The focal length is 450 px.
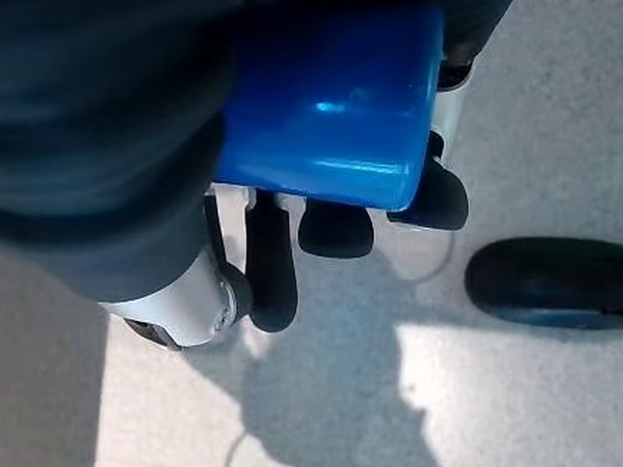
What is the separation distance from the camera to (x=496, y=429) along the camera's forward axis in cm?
39.0

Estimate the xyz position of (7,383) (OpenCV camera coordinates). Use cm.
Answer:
(-30.9, 15.2, 43.0)

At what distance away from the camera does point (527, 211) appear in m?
0.407

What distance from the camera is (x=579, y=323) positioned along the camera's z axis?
375 millimetres

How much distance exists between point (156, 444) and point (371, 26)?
0.442 meters

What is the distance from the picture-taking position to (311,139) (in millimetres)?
80

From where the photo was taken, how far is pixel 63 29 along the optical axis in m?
0.047

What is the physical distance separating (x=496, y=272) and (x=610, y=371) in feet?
0.417

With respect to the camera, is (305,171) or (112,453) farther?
(112,453)

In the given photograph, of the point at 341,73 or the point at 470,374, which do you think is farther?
the point at 470,374

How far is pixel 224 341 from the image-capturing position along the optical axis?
41.5 centimetres

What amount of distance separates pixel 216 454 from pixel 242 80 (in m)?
0.412

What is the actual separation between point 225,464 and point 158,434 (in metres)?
0.072

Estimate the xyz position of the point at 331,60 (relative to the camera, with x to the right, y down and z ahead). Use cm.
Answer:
(0.3, -2.7, 7.5)

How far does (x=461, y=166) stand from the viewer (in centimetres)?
41.6

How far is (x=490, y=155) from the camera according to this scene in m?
0.413

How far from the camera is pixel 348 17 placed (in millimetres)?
75

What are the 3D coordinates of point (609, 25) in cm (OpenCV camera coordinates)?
(24.6, -17.1, 41.1)

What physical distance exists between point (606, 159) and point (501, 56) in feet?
0.405

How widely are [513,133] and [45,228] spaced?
0.415m

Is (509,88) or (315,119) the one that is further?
(509,88)
